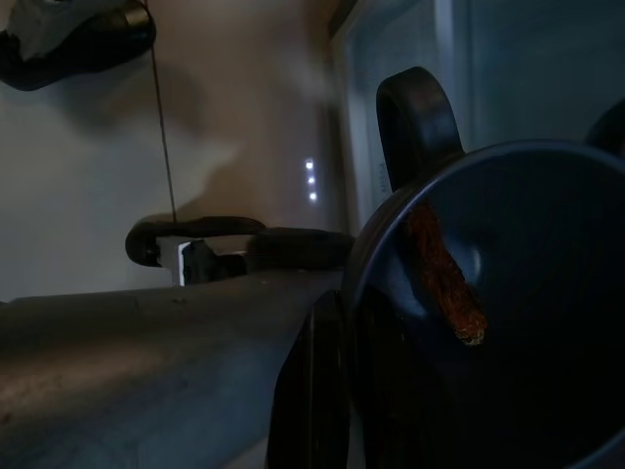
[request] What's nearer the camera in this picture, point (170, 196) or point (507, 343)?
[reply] point (507, 343)
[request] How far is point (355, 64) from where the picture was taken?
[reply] approximately 44.8 centimetres
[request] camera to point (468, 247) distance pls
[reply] approximately 14.8 centimetres
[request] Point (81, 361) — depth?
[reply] approximately 12.7 centimetres
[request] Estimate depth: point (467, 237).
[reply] approximately 14.6 centimetres
